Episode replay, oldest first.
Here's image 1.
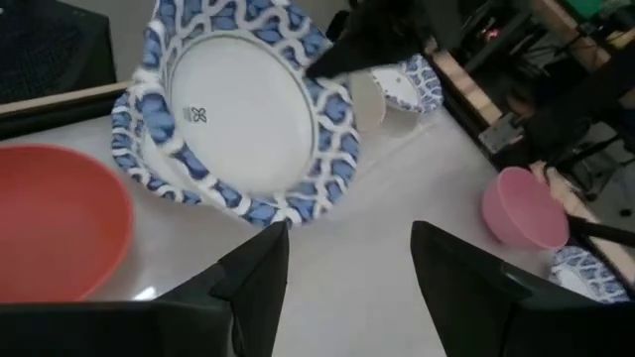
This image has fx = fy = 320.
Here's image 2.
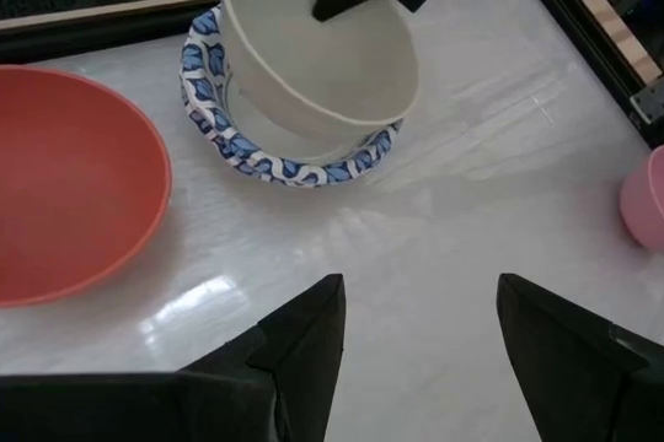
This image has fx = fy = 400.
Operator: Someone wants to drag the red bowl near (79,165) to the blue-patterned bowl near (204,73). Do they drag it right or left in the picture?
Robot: Right.
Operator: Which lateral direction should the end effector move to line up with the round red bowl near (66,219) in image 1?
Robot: Left.
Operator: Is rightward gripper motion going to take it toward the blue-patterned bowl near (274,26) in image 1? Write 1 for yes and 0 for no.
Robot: 0
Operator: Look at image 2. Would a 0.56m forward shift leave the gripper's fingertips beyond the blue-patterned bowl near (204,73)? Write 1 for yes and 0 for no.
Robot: 1
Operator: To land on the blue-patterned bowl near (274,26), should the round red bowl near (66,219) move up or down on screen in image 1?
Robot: Up.
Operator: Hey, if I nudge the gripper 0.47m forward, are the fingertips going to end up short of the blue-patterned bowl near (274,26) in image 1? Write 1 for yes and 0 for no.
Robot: 0
